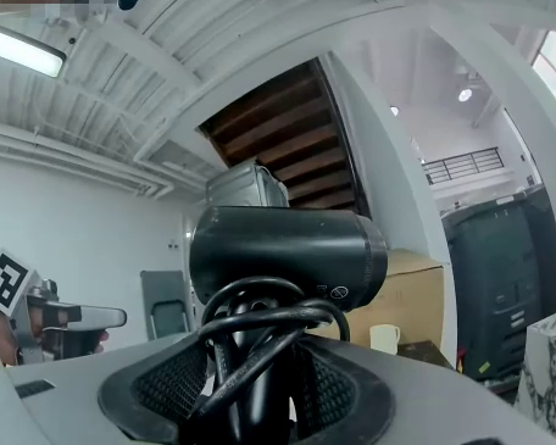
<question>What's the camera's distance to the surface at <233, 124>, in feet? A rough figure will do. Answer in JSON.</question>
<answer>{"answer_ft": 6}</answer>
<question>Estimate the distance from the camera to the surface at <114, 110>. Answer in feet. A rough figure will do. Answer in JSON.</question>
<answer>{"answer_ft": 4}</answer>
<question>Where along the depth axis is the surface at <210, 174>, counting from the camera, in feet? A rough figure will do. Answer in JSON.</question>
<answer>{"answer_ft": 8}</answer>
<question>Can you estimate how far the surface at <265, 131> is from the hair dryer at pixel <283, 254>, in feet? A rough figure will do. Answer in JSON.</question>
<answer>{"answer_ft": 6}</answer>
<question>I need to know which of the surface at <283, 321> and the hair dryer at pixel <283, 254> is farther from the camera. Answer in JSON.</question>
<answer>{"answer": "hair dryer at pixel <283, 254>"}</answer>
